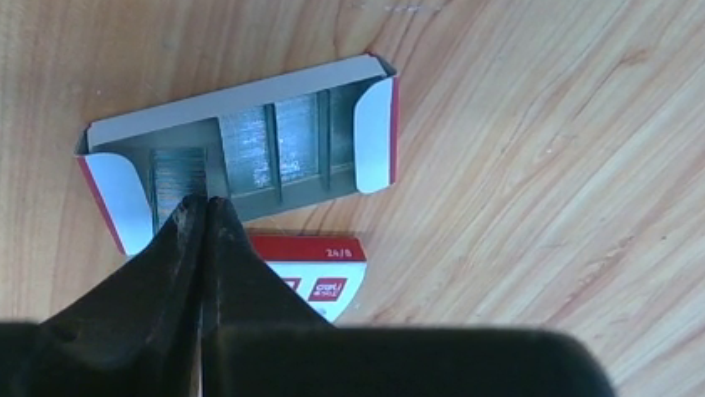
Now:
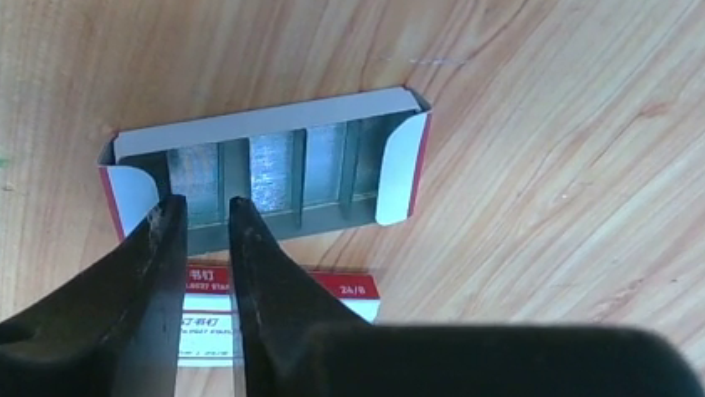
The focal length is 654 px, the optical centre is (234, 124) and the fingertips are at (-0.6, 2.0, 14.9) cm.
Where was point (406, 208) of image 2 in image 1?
[386, 175]
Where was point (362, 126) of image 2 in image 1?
[331, 96]
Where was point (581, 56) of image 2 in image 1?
[559, 0]
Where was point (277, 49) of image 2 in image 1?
out of view
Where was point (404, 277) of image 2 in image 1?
[391, 240]
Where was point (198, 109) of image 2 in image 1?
[170, 64]
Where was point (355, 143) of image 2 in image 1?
[326, 115]
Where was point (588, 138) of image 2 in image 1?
[570, 88]
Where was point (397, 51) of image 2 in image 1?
out of view
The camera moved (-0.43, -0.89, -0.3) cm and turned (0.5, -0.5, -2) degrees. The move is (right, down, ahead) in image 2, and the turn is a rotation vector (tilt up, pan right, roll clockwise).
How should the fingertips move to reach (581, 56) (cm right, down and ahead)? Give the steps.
Match in image 1: (559, 0)
Lens distortion: small
Without the rotation = (559, 0) rotated by (-0.5, 0.5, 2) degrees = (570, 17)
Disparity in y = 17 - 56 = -39 px
Pixels from centre = 17 - 124 = -107 px
Depth = (focal length * move down - pixels from centre * move ahead) / disparity = (654 * (-0.89) - (-107) * (-0.3)) / (-39) = (-582.06 - 32.1) / (-39) = -614.16 / (-39) = 15.7 cm
Right of the camera = (x - centre x) * depth / focal length = (581 - 234) * 15.7 / 654 = 8.3 cm
Down from the camera = (y - centre y) * depth / focal length = (56 - 124) * 15.7 / 654 = -1.6 cm
Offset = (right, down, depth) - fingertips = (8.3, -1.6, 15.7) - (-0.6, 2.0, 14.9) = (8.9, -3.6, 0.8) cm
Between the fingers? no
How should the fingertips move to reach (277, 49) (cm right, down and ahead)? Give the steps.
Match in image 1: out of view, so can't triangulate
Estimated depth ~ 13.5 cm
Right of the camera = (x - centre x) * depth / focal length = (277 - 234) * 13.5 / 654 = 0.9 cm
Down from the camera = (y - centre y) * depth / focal length = (49 - 124) * 13.5 / 654 = -1.5 cm
Offset = (right, down, depth) - fingertips = (0.9, -1.5, 13.5) - (-0.6, 2.0, 14.9) = (1.5, -3.5, -1.4) cm
Between the fingers? no
